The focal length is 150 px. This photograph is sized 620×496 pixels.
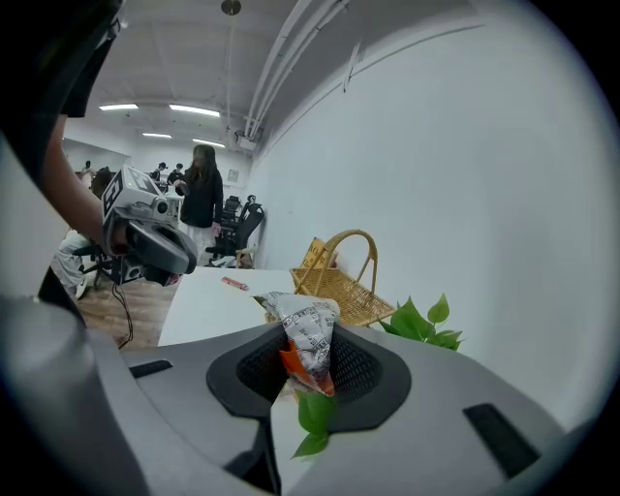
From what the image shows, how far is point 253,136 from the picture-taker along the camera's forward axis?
10.498ft

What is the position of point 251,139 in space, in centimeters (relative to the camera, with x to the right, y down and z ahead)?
(-176.1, -326.7, 358.3)

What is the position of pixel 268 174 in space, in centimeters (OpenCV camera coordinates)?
(-65.8, -118.0, 211.7)

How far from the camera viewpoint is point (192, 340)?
0.270 meters

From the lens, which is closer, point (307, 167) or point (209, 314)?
point (209, 314)

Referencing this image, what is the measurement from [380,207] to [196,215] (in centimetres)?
165.9

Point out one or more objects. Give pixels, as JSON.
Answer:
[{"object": "crumpled silver-and-orange snack packet", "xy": [309, 342]}]

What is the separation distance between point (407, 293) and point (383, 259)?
0.436ft

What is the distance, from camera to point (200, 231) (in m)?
1.353

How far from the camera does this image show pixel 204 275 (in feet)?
1.776

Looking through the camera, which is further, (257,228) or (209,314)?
(257,228)

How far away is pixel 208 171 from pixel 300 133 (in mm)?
1016

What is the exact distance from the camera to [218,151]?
425.2 centimetres

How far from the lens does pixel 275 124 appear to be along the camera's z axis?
98.02 inches

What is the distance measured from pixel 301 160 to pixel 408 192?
1.019 metres

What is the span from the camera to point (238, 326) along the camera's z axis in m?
0.369

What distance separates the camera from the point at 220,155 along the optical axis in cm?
435.0
